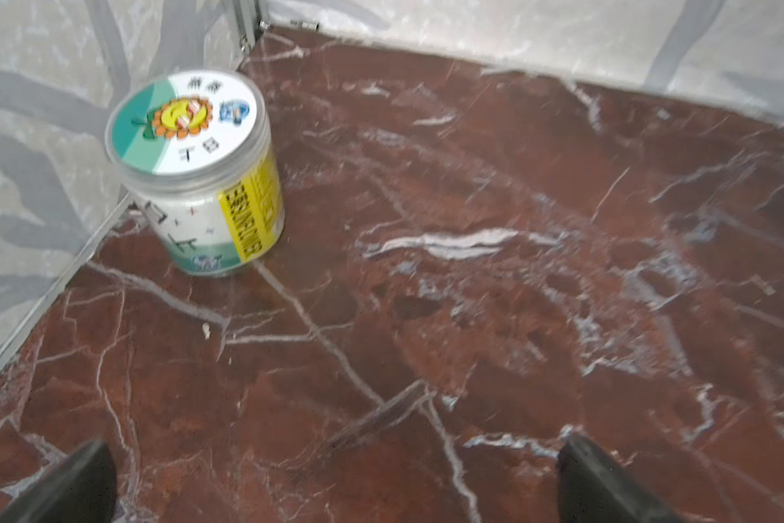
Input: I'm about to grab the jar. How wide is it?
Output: Just about 76 mm.
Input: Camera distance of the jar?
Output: I'd estimate 213 mm.
